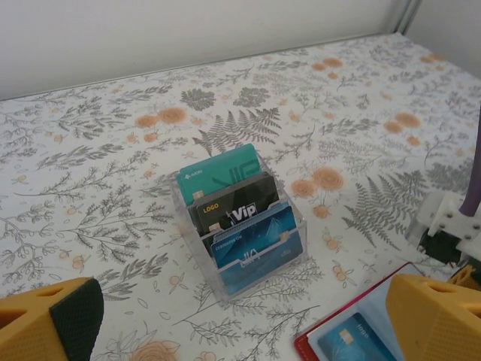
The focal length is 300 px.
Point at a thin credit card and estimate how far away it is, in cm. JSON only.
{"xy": [203, 178], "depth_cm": 29.8}
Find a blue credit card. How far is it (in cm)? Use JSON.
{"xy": [351, 341], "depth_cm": 25.9}
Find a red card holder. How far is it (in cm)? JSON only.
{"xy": [301, 345], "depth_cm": 26.1}
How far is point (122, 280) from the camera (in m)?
0.289
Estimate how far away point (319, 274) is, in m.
0.306
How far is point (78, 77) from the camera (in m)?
0.544
